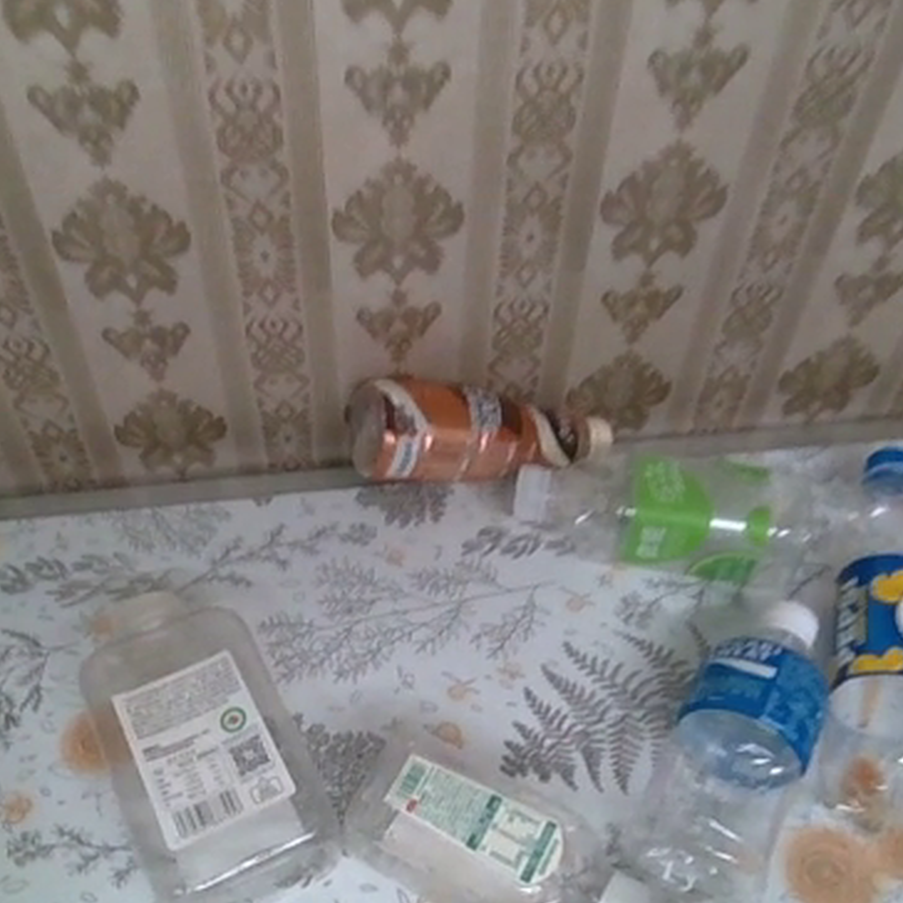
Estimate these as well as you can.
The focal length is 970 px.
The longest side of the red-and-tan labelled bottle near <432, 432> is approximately 167 mm.
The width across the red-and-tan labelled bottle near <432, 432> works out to 52 mm.
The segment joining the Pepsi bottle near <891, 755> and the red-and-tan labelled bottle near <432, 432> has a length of 284 mm.
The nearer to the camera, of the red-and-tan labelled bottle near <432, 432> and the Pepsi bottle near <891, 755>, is the Pepsi bottle.
